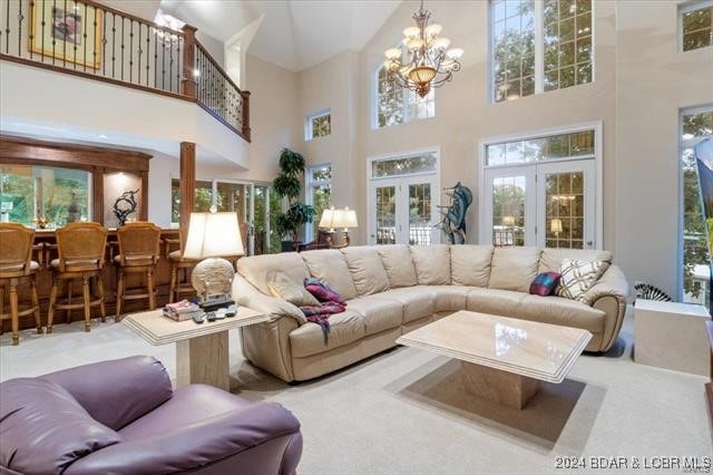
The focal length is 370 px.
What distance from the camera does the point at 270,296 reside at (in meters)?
3.02

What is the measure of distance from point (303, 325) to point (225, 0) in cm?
773

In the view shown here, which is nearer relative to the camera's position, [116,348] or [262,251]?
[116,348]

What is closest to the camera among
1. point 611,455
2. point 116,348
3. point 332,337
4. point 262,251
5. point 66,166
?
point 611,455

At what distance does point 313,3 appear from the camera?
7.49 metres

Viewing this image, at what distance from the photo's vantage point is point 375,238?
25.9 feet

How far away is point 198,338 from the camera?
7.90 feet

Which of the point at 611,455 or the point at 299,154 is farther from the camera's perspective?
the point at 299,154

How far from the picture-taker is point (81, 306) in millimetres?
4117

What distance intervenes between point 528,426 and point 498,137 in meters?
4.91

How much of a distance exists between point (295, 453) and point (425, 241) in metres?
6.13

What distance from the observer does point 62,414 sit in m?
0.91

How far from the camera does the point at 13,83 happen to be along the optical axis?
4.14 m

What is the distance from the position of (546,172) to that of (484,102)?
5.25 ft

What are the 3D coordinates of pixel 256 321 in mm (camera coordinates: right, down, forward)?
(-670, 565, 2490)

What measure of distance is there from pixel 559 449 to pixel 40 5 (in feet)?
27.8

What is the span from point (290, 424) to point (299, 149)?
8.61 m

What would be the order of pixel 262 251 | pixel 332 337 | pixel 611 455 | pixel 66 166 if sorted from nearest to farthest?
1. pixel 611 455
2. pixel 332 337
3. pixel 66 166
4. pixel 262 251

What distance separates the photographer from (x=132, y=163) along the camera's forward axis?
6695 millimetres

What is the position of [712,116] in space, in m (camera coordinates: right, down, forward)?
(4.24, -1.44, 4.41)

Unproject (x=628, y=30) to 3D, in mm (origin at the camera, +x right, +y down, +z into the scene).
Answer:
(3482, -2642, 4738)

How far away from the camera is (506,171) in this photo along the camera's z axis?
239 inches

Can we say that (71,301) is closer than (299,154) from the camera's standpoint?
Yes
